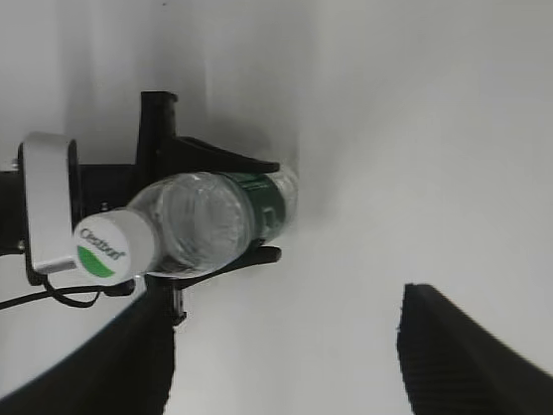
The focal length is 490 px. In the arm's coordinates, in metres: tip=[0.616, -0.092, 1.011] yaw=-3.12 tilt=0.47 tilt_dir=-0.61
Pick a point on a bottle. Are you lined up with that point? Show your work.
Bottle: at (216, 214)
Spot straight below the gripper: (413, 202)
Offset right in the image ≈ -0.099 m
Offset up in the image ≈ 0.002 m
Image right, in the arm's axes = (cos(yaw), sin(yaw)) = (cos(-3.12), sin(-3.12)) = (-1.000, -0.022)
Image up, in the arm's axes = (-sin(yaw), cos(yaw)) = (0.022, -1.000)
Move = offset right · image right + offset up · image up = -0.099 · (-1.000, -0.022) + 0.002 · (0.022, -1.000) = (0.099, 0.000) m
Target = tip + move = (0.616, -0.092) + (0.099, 0.000) = (0.715, -0.092) m
Distance to move = √(0.099² + 0.000²) = 0.099 m
Lined up (within 0.02 m)? 0.099 ≥ 0.02, so no
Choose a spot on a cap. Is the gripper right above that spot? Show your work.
Cap: at (114, 244)
Spot straight below the gripper: (413, 202)
Offset right in the image ≈ -0.111 m
Offset up in the image ≈ -0.002 m
Image right, in the arm's axes = (cos(yaw), sin(yaw)) = (cos(-3.12), sin(-3.12)) = (-1.000, -0.022)
Image up, in the arm's axes = (-sin(yaw), cos(yaw)) = (0.022, -1.000)
Move = offset right · image right + offset up · image up = -0.111 · (-1.000, -0.022) + (-0.002) · (0.022, -1.000) = (0.111, 0.004) m
Target = tip + move = (0.616, -0.092) + (0.111, 0.004) = (0.727, -0.088) m
Distance to move = √(0.111² + 0.004²) = 0.111 m
Lined up (within 0.02 m)? 0.111 ≥ 0.02, so no
